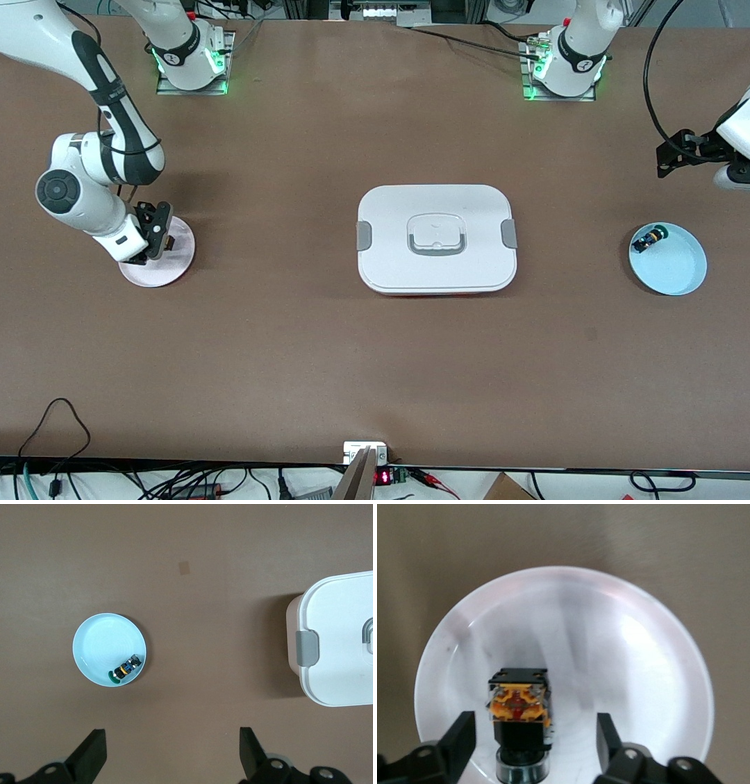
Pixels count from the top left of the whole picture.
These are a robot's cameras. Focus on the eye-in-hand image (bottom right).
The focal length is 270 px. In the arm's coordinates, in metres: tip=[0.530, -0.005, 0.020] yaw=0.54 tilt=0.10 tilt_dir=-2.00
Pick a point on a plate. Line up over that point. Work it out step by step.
Plate: pixel (639, 666)
Going straight down, the gripper lands at: (538, 725)
Gap right in the image ≈ 0.062 m
Gap up in the image ≈ 0.031 m
Image right, in the arm's axes = (cos(yaw), sin(yaw)) = (cos(0.54), sin(0.54)) = (0.858, 0.514)
Image up, in the arm's axes = (-sin(yaw), cos(yaw)) = (-0.514, 0.858)
Move = gap right × image right + gap up × image up = 0.062 × (0.858, 0.514) + 0.031 × (-0.514, 0.858) = (0.037, 0.058) m
New position = tip + move = (0.530, -0.005) + (0.037, 0.058) = (0.567, 0.053) m
Distance to move = √(0.037² + 0.058²) = 0.069 m
Lined up to begin with (within 0.02 m)? 0.069 ≥ 0.02, so no
